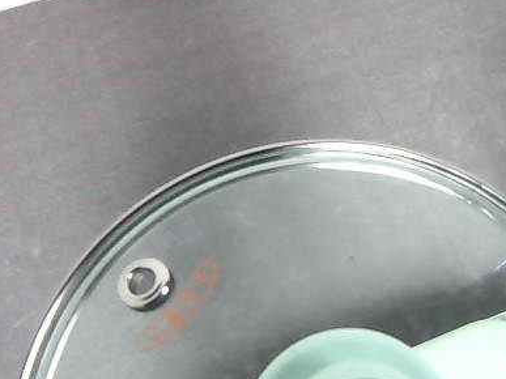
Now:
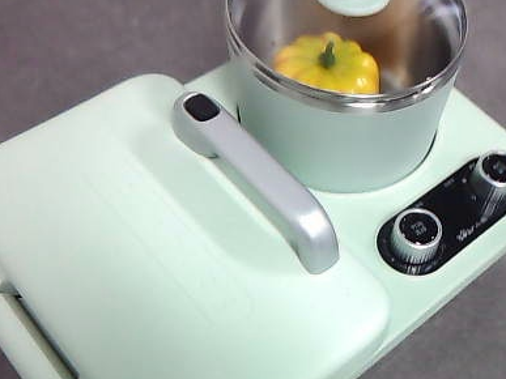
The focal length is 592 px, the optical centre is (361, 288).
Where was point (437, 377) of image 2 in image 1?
out of view
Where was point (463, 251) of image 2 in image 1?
out of view
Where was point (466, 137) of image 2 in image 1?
out of view
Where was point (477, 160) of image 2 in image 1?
out of view
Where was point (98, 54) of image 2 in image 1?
hidden
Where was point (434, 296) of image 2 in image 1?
out of view
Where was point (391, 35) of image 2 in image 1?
out of view
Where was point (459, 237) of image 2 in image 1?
out of view
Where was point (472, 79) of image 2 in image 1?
out of view
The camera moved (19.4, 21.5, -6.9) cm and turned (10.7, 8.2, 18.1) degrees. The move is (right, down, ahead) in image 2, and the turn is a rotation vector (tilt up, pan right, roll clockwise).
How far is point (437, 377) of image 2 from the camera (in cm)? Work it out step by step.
In image 1: out of view, so can't triangulate
Estimated depth ~ 43.0 cm
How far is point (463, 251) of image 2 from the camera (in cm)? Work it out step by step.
In image 1: out of view, so can't triangulate
Estimated depth ~ 41.4 cm
